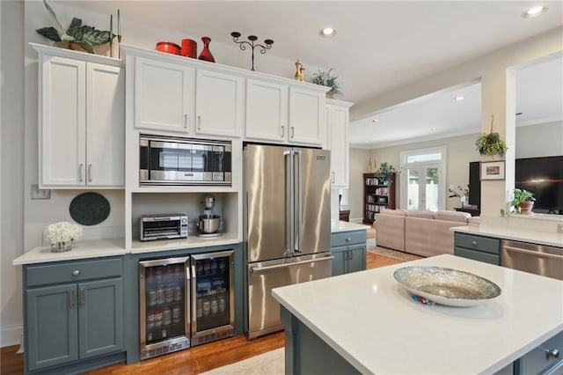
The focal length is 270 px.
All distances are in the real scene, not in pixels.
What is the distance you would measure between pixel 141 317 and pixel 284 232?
1.36 meters

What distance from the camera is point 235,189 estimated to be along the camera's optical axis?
253 cm

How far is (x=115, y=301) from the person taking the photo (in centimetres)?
207

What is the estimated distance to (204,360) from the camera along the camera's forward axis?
2172 millimetres

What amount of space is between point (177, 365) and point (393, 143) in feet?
30.6

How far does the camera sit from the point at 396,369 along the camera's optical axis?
2.41ft

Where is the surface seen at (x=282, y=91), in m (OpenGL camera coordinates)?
(0.01, 0.98, -2.77)

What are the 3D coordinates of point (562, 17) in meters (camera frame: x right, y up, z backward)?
(2.57, 1.55, -2.50)

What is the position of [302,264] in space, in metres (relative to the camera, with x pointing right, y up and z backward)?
(0.21, -0.76, -2.71)

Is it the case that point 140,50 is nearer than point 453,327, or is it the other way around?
point 453,327

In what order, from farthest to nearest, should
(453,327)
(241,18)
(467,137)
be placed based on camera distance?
(467,137) → (241,18) → (453,327)

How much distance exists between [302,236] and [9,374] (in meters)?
2.45

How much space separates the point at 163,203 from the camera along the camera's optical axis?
2.68 metres

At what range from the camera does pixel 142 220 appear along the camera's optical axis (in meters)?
2.35

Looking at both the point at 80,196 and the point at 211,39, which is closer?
the point at 80,196

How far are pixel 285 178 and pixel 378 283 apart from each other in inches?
56.3

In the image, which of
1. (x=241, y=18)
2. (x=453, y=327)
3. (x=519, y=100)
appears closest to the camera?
(x=453, y=327)

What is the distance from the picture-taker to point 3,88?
2.31 meters

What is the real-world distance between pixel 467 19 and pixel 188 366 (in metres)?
3.83

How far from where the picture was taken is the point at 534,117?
627cm

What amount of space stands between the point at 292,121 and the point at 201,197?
1.23 metres

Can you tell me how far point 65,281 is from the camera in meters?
1.93

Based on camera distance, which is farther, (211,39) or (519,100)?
(519,100)
